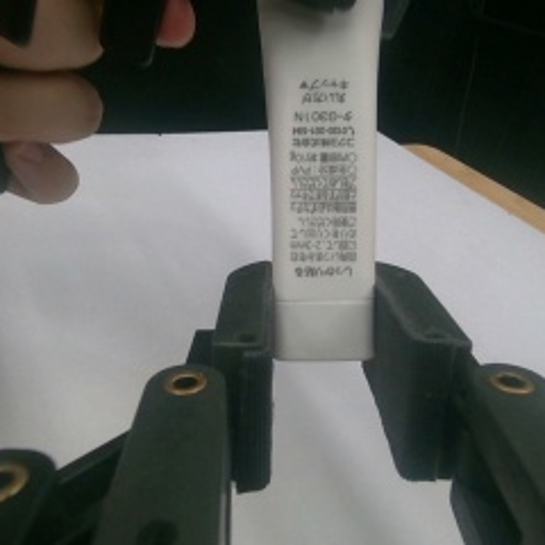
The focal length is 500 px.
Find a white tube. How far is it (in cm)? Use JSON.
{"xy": [319, 46], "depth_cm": 8.4}
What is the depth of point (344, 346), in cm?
8.6
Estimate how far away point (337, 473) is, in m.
0.189
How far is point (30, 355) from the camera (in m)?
0.210
